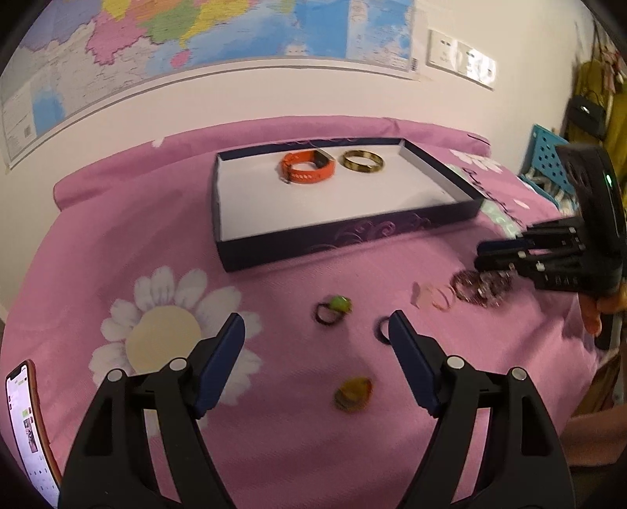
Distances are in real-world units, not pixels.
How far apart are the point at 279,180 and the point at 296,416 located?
0.808 ft

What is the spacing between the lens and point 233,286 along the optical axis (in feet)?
0.560

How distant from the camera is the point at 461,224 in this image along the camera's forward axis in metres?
0.242

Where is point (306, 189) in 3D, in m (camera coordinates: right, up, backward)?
(-0.011, 0.072, -0.267)

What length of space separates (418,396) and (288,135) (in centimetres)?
39.7

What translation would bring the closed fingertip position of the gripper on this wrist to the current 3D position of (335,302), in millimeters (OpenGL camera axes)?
(13, 1, -30)

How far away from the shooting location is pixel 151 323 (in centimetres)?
14.0

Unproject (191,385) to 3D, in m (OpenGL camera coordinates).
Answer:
(-0.042, -0.044, -0.064)

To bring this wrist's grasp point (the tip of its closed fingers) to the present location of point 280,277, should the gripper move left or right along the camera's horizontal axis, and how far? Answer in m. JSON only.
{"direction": "left", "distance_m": 0.026}

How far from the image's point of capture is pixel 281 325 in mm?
151

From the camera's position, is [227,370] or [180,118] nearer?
[227,370]

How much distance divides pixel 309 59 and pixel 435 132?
1.021 ft

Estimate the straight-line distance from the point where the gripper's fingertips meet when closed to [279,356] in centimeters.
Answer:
3.6

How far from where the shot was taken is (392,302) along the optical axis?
16.9 centimetres

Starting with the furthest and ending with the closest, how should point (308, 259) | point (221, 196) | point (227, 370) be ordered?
point (221, 196) > point (308, 259) > point (227, 370)

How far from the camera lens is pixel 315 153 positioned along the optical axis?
0.302 meters

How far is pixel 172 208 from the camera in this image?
234mm

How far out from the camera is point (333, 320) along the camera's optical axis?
155mm

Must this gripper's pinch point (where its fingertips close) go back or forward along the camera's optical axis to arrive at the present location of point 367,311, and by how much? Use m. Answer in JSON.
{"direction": "forward", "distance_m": 0.032}

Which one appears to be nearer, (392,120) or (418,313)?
(418,313)

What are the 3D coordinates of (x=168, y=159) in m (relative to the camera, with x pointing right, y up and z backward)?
(-0.243, 0.154, -0.322)

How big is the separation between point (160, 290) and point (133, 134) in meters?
0.328

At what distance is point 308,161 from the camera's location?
0.313 metres

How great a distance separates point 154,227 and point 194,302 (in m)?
0.115

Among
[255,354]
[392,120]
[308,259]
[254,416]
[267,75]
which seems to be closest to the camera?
[254,416]

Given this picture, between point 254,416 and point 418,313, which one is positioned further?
point 418,313

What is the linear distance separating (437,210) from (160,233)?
0.277 m
